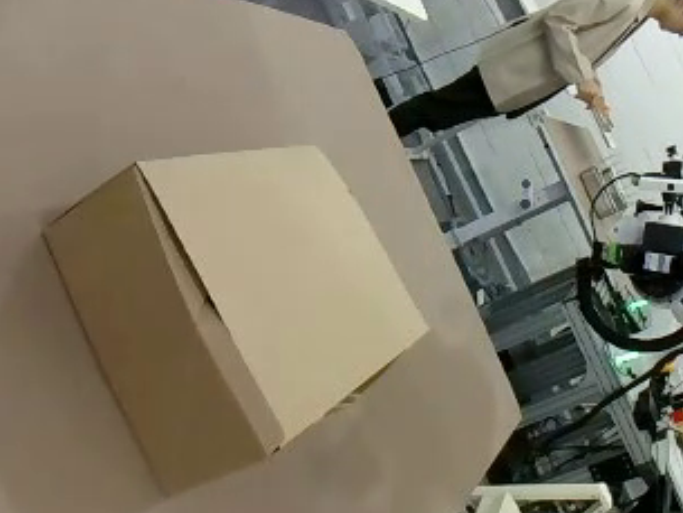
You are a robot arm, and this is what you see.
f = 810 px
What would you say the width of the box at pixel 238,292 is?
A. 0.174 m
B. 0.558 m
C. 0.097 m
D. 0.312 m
A
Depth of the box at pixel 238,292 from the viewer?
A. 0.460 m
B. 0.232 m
A
